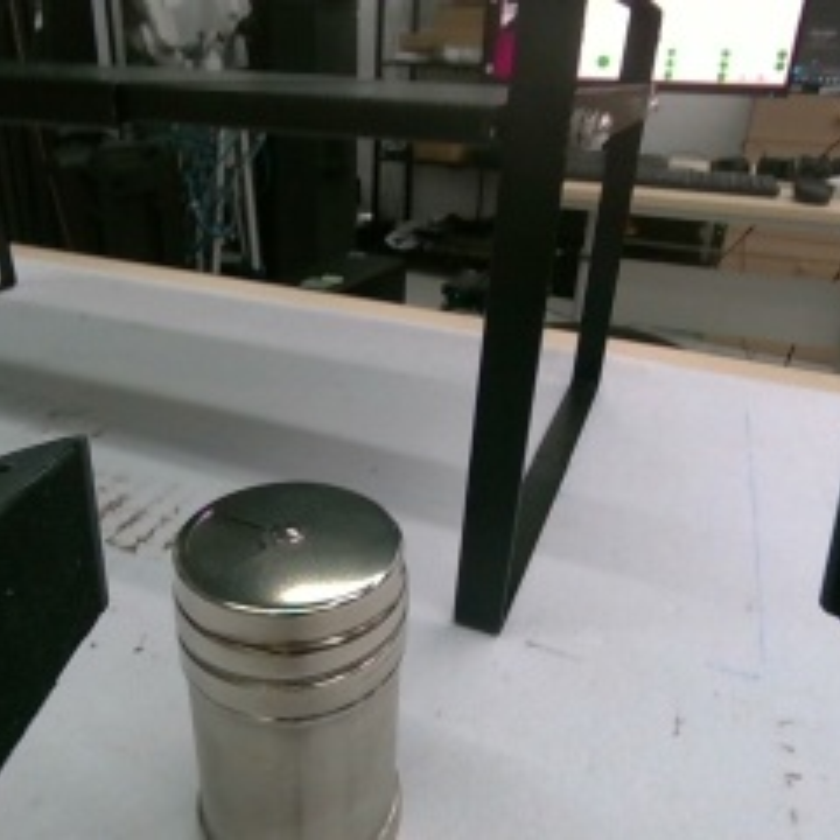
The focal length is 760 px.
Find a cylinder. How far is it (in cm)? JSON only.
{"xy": [292, 659], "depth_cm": 12.0}
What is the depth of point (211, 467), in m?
0.32
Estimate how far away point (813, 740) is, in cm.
19.7
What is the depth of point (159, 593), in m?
0.24
